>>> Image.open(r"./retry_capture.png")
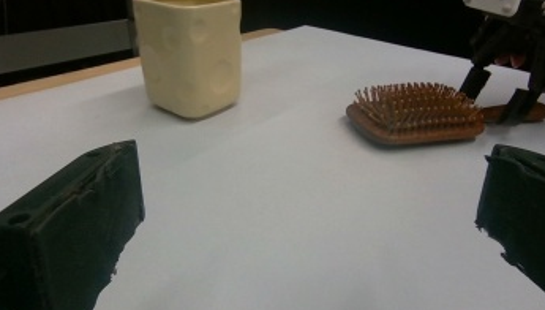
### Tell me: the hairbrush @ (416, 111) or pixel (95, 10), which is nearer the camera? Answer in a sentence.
Of the hairbrush @ (416, 111) and pixel (95, 10), the camera is closer to the hairbrush @ (416, 111).

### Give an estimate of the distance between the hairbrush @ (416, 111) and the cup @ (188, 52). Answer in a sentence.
Taking depth into account, the hairbrush @ (416, 111) and the cup @ (188, 52) are 21.6 cm apart.

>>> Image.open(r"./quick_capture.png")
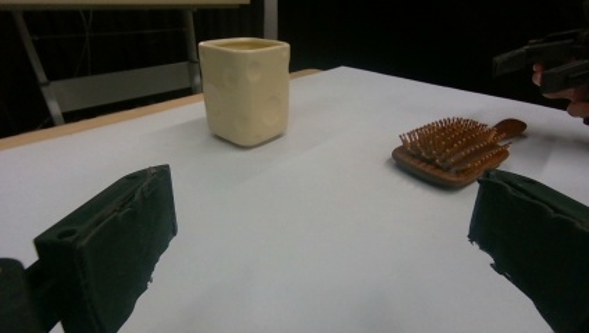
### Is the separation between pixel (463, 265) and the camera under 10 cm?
No

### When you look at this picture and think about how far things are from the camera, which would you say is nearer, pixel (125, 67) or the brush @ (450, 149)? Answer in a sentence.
Between pixel (125, 67) and the brush @ (450, 149), the one more in the foreground is the brush @ (450, 149).

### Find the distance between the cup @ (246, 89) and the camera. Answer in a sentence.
The distance between the lens and the cup @ (246, 89) is 31.5 cm.

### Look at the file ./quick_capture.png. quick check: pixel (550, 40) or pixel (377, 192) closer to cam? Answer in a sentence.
Of the two, pixel (550, 40) and pixel (377, 192), the one nearest the camera is pixel (377, 192).

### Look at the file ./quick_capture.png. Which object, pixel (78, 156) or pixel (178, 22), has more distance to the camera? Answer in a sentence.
Comparing how far pixel (78, 156) and pixel (178, 22) are from the camera, the farther is pixel (178, 22).

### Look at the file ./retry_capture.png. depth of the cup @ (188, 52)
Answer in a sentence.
The range from the camera to the cup @ (188, 52) is 30.5 cm.

